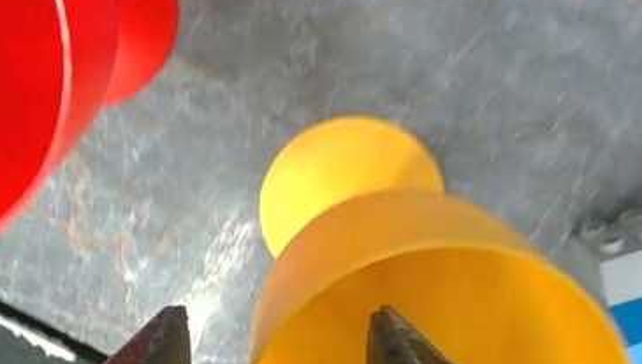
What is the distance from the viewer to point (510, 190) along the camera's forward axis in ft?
1.026

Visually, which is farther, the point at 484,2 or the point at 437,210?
the point at 484,2

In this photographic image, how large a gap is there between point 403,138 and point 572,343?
0.149m

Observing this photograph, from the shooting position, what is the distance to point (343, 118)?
0.301 metres

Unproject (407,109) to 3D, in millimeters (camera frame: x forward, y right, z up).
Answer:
(302, 33, 28)

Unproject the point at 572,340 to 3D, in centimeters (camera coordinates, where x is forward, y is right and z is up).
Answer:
(16.5, 5.4, -3.5)

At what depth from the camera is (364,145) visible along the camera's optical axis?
303 mm

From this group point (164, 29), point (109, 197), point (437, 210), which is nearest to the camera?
point (437, 210)

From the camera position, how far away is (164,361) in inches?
4.41

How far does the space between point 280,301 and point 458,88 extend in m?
0.171

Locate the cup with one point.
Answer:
[459,320]

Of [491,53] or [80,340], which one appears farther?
[80,340]

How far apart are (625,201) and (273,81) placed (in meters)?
0.152

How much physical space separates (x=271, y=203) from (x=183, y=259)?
0.044 meters

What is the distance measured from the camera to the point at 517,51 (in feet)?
0.981

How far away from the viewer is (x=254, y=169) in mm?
303

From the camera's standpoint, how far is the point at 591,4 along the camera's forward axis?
297 mm

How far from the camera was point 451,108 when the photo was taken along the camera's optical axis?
30.3cm
